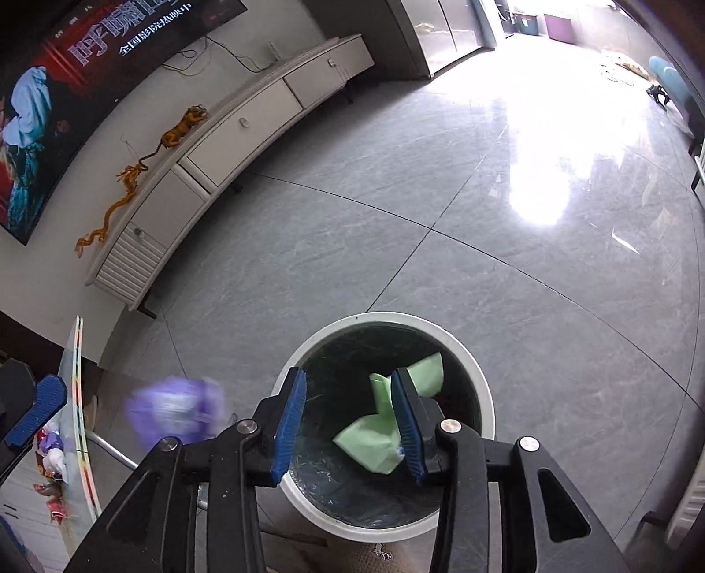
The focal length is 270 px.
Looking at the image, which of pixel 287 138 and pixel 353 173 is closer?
pixel 353 173

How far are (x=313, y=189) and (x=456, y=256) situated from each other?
59.5cm

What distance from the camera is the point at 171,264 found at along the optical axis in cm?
119.6

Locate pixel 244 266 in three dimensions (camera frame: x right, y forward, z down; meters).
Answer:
(-0.360, 0.886, -0.141)

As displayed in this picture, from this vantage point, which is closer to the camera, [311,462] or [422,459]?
[422,459]

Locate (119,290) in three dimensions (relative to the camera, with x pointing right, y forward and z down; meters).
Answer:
(-0.991, 0.865, -0.071)

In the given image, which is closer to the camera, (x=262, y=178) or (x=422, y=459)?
(x=422, y=459)

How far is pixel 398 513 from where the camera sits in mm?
227

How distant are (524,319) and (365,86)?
64.58 inches

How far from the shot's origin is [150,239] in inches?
34.88

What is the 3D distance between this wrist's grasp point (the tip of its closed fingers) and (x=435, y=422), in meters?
0.055

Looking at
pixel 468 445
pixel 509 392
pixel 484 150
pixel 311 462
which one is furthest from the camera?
pixel 484 150

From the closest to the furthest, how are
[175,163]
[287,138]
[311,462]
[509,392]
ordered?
[311,462], [509,392], [175,163], [287,138]

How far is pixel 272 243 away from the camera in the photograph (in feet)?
2.860

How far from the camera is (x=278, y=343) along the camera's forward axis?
680 millimetres

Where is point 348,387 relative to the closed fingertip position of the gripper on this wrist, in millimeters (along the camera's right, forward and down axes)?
(0, 242, 77)

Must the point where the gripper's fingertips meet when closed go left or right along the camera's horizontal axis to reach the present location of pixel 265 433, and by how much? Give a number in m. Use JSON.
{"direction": "left", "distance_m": 0.028}

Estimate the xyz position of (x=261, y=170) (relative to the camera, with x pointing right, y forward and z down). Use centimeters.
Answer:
(-43.3, 119.3, -68.7)

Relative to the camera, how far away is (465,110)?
81.6 centimetres

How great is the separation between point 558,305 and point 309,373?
0.503m

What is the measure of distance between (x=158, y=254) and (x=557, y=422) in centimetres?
140.5

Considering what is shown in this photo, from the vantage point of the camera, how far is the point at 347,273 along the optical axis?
68.5 centimetres

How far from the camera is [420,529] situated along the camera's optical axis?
7.16 inches

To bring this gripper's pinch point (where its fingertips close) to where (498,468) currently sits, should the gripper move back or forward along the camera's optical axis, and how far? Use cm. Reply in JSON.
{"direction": "back", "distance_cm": 6.6}

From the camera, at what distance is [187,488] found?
58 millimetres

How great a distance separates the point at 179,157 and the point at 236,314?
2.311ft
